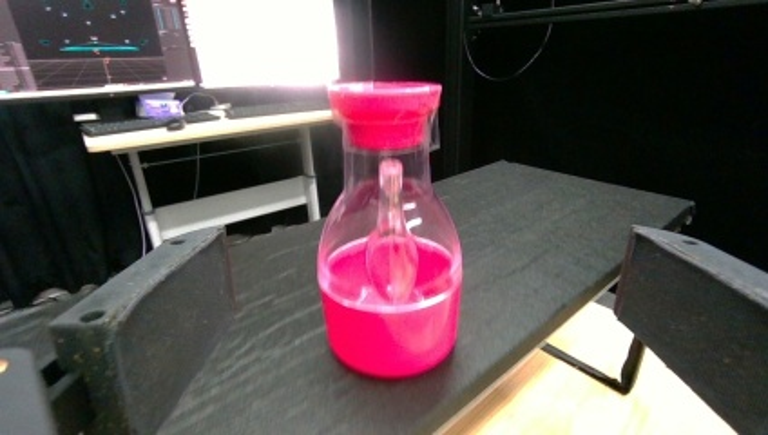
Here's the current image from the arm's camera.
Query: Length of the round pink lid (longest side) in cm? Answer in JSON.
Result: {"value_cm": 3.3}
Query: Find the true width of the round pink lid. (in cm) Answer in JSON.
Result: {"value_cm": 2.2}
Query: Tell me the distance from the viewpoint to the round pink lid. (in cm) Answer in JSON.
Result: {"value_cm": 13.2}
